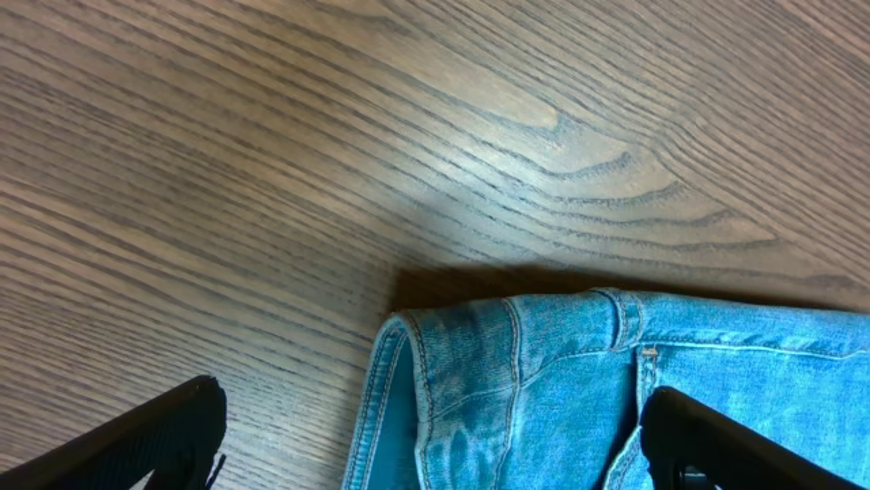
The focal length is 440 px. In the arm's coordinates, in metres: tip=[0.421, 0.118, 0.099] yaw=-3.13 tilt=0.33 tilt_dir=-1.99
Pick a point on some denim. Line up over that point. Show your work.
Denim: pixel (511, 380)
Going straight down, the gripper lands at: (407, 309)
Offset right in the picture: about 0.040 m
Offset up in the picture: about -0.027 m
Picture right, in the arm's axes = (cos(yaw), sin(yaw)) = (cos(-3.13), sin(-3.13)) = (-1.000, -0.012)
Picture up, in the arm's axes = (-sin(yaw), cos(yaw)) = (0.012, -1.000)
Move = offset right * picture right + offset up * picture up = 0.040 * (-1.000, -0.012) + (-0.027) * (0.012, -1.000) = (-0.040, 0.027) m
Goal = tip + move = (0.421, 0.118) + (-0.040, 0.027) = (0.381, 0.145) m
Length of the move = sqrt((-0.040)^2 + 0.027^2) = 0.048 m
Already lined up (within 0.02 m)? 0.048 >= 0.02, so no
